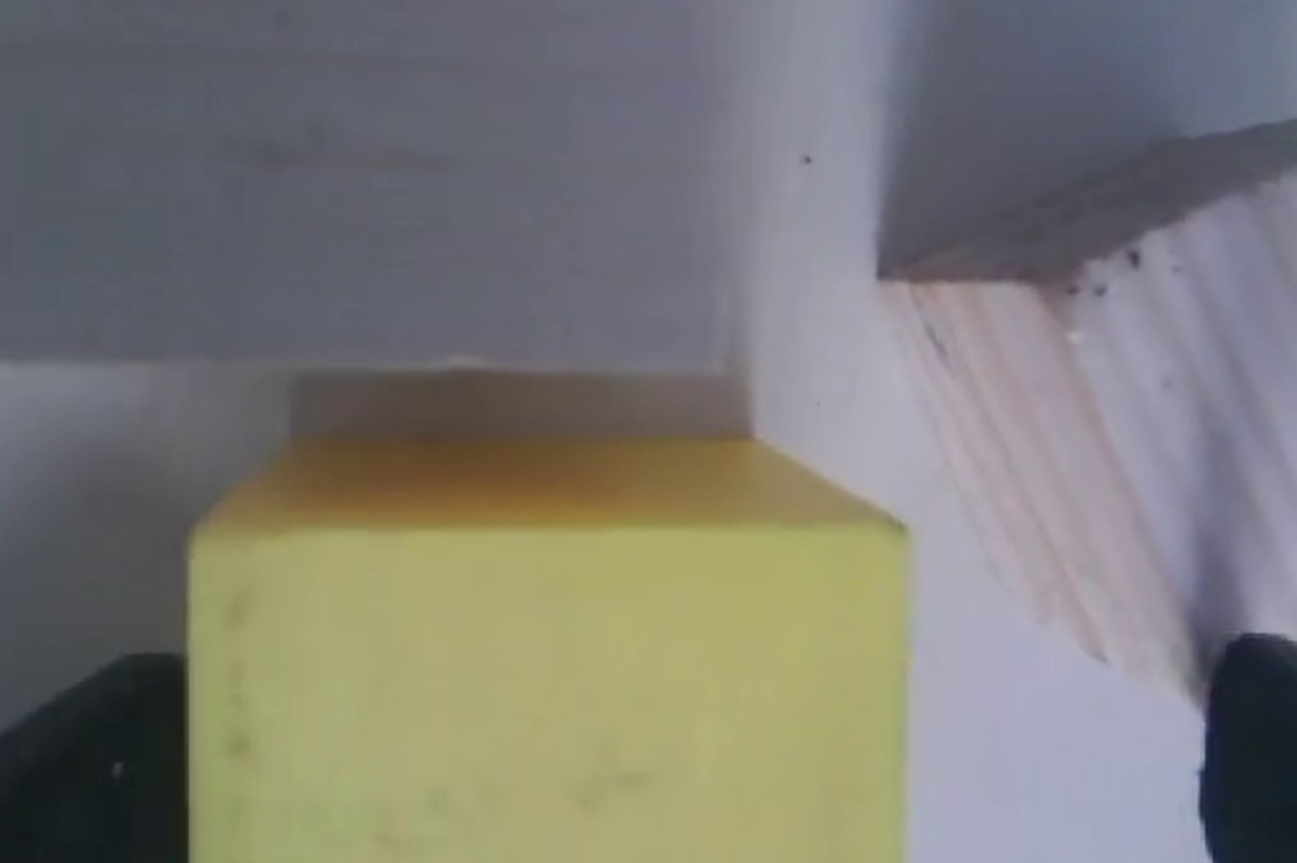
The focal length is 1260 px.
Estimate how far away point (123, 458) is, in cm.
15.6
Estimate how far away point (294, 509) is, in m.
0.109
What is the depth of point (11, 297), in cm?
7.7
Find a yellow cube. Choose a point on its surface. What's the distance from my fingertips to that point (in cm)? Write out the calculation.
Where the fingertips would meet: at (707, 740), depth ~ 12.0 cm
Yellow cube: at (545, 759), depth ~ 10.6 cm
Ahead = object depth - fingertip depth = 10.6 - 12.0 = -1.4 cm
Right of the fingertips ~ -1.4 cm
Down from the fingertips ~ -0.2 cm
Straight-line distance = sqrt(ahead**2 + right**2 + down**2) = sqrt((-1.4)**2 + (-1.4)**2 + (-0.2)**2) = 2.0 cm
